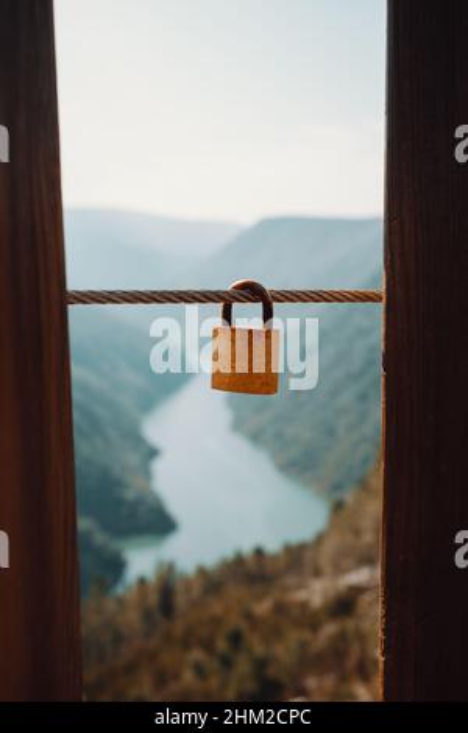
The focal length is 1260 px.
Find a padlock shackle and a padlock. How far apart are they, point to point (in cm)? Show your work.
Padlock shackle: pixel (255, 290), depth ~ 74.6 cm
Padlock: pixel (245, 350), depth ~ 74.9 cm
Difference across the image ~ 3.5 cm
Depth difference = 74.9 - 74.6 = 0.3 cm
Distance = sqrt(difference across the image**2 + depth difference**2) = sqrt(3.5**2 + 0.3**2) = 3.5 cm
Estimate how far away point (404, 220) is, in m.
0.73
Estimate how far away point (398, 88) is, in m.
0.73
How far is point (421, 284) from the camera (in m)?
0.73
